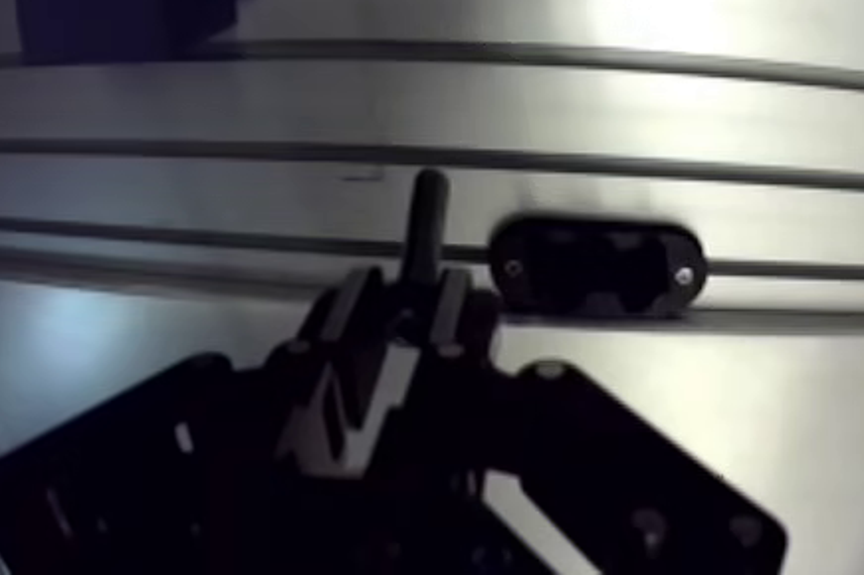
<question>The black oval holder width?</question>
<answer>0.047 metres or so.</answer>
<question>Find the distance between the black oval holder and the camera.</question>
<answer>Close to 0.347 metres.</answer>
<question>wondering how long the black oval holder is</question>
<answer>It's 0.105 metres long.</answer>
